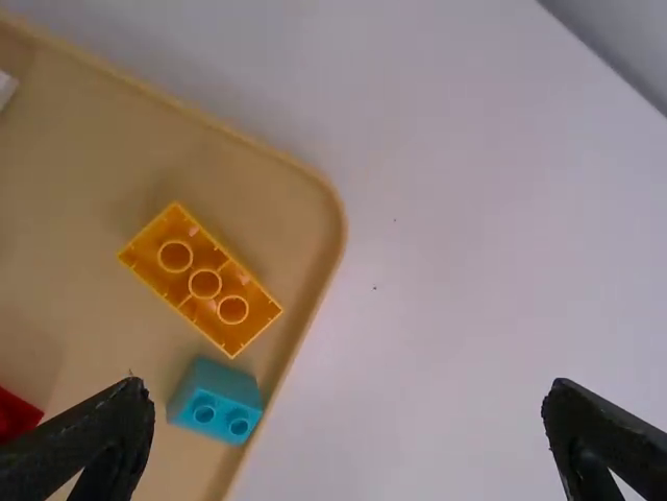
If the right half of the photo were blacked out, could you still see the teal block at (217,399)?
yes

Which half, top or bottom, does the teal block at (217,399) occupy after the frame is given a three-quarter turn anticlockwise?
top

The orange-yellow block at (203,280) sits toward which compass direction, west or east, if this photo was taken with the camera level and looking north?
west

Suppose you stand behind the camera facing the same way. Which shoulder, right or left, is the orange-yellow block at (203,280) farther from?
right

